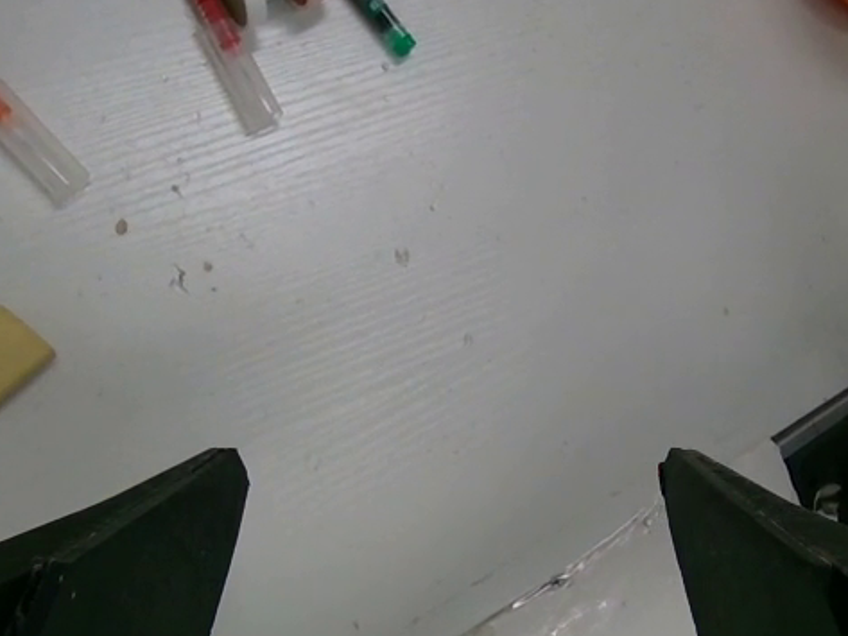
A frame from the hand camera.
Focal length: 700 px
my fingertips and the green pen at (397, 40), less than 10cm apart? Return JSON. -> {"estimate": false}
